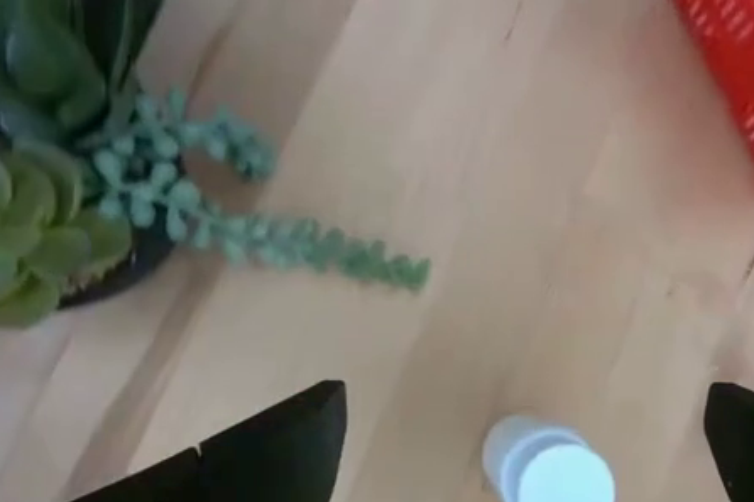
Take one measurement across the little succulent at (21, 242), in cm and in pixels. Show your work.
Real size ≈ 5.9 cm
Edges: (21, 144), (21, 327)
Size in pixels = 327 − 144 = 183 px
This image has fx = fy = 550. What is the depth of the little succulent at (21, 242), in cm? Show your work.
Distance = focal length × real size / size in pixels = 550 × 5.9 / 183 = 17.7 cm
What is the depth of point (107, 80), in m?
0.17
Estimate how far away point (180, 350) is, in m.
0.25
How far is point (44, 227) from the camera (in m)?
0.17
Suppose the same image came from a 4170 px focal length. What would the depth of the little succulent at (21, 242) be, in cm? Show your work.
Distance = focal length × real size / size in pixels = 4170 × 5.9 / 183 = 134.4 cm
